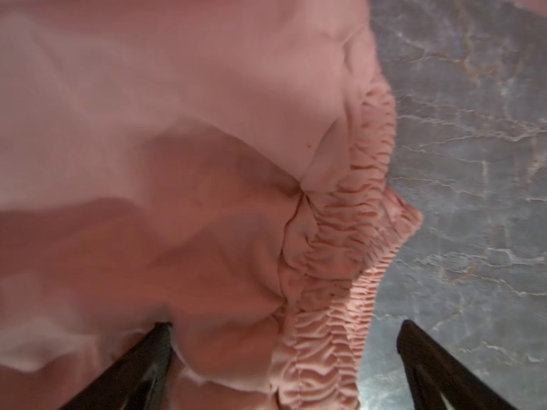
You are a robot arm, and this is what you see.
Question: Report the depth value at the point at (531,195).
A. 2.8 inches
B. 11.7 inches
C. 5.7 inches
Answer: C

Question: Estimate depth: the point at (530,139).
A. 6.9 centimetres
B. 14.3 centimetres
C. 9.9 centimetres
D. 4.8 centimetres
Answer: B

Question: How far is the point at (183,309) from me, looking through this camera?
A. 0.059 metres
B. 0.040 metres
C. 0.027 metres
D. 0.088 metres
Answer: D

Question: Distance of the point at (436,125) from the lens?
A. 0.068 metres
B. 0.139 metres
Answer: B

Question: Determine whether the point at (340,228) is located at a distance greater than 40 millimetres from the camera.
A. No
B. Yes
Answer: B

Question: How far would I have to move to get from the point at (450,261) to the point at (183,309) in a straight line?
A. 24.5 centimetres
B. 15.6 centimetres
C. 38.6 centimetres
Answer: B

